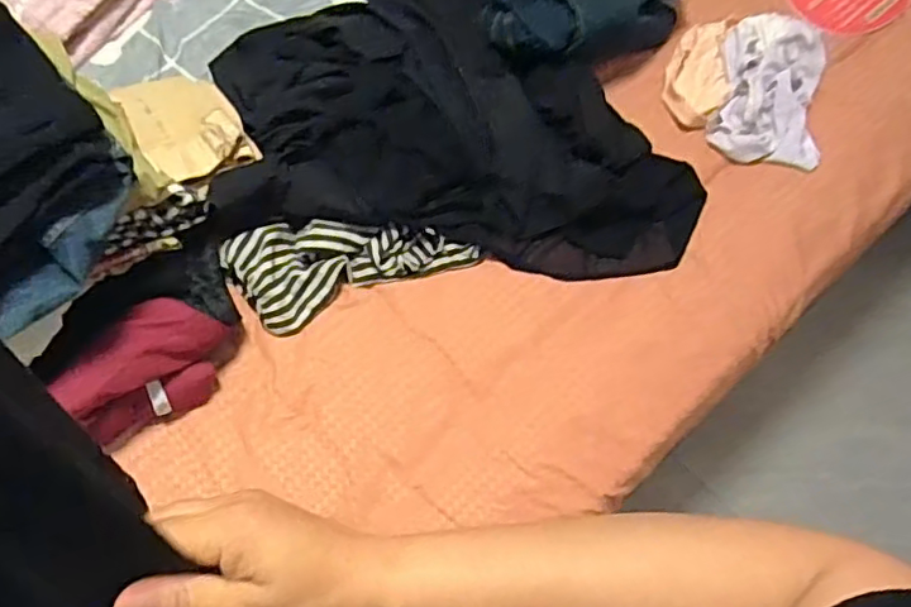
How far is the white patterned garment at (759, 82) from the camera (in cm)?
103.9
